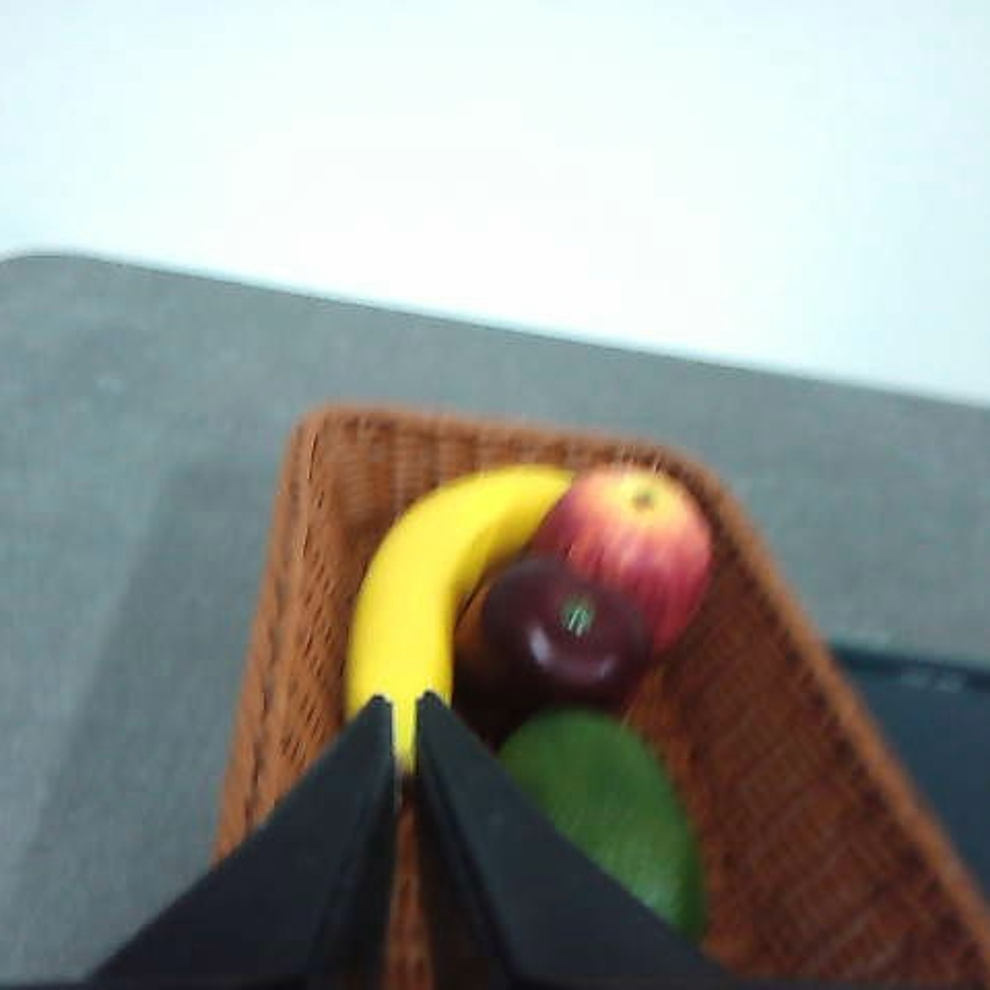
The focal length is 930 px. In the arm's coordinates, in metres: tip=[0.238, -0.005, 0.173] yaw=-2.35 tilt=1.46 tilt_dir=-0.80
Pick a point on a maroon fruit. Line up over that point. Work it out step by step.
Maroon fruit: at (562, 632)
Going straight down, the gripper lands: below the picture
Error right in the picture: about 0.063 m
Error up in the picture: about 0.152 m
Picture right, in the arm's axes = (cos(yaw), sin(yaw)) = (cos(-2.35), sin(-2.35)) = (-0.703, -0.711)
Picture up, in the arm's axes = (-sin(yaw), cos(yaw)) = (0.711, -0.703)
Move = error right * picture right + error up * picture up = 0.063 * (-0.703, -0.711) + 0.152 * (0.711, -0.703) = (0.064, -0.152) m
Target = tip + move = (0.238, -0.005) + (0.064, -0.152) = (0.302, -0.157) m
Length of the move = sqrt(0.064^2 + (-0.152)^2) = 0.165 m
Already lined up (within 0.02 m)? 0.165 >= 0.02, so no
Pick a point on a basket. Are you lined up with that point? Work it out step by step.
Basket: at (782, 700)
Going straight down, the gripper lands: below the picture
Error right in the picture: about 0.145 m
Error up in the picture: about 0.157 m
Picture right, in the arm's axes = (cos(yaw), sin(yaw)) = (cos(-2.35), sin(-2.35)) = (-0.703, -0.711)
Picture up, in the arm's axes = (-sin(yaw), cos(yaw)) = (0.711, -0.703)
Move = error right * picture right + error up * picture up = 0.145 * (-0.703, -0.711) + 0.157 * (0.711, -0.703) = (0.010, -0.213) m
Target = tip + move = (0.238, -0.005) + (0.010, -0.213) = (0.248, -0.218) m
Length of the move = sqrt(0.010^2 + (-0.213)^2) = 0.213 m
Lined up (within 0.02 m)? 0.213 >= 0.02, so no
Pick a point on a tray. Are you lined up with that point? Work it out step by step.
Tray: at (970, 774)
Going straight down, the gripper lands: below the picture
Error right in the picture: about 0.248 m
Error up in the picture: about 0.186 m
Picture right, in the arm's axes = (cos(yaw), sin(yaw)) = (cos(-2.35), sin(-2.35)) = (-0.703, -0.711)
Picture up, in the arm's axes = (-sin(yaw), cos(yaw)) = (0.711, -0.703)
Move = error right * picture right + error up * picture up = 0.248 * (-0.703, -0.711) + 0.186 * (0.711, -0.703) = (-0.042, -0.307) m
Target = tip + move = (0.238, -0.005) + (-0.042, -0.307) = (0.196, -0.312) m
Length of the move = sqrt((-0.042)^2 + (-0.307)^2) = 0.310 m
Lined up (within 0.02 m)? 0.310 >= 0.02, so no
